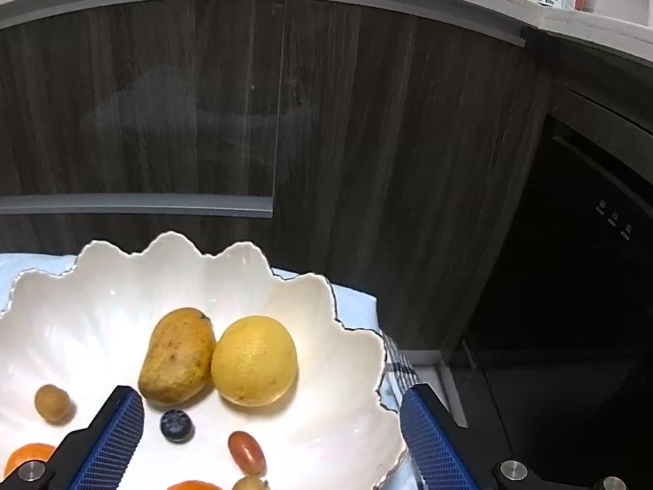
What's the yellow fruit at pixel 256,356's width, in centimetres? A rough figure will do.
It measures about 5 centimetres.
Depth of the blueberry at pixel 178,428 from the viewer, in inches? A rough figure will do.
About 9 inches from the camera.
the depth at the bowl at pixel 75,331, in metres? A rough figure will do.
0.27 metres, roughly.
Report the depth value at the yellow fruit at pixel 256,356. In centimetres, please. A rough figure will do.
I'd estimate 23 centimetres.
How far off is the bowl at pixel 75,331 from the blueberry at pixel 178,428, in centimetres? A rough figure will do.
approx 12 centimetres
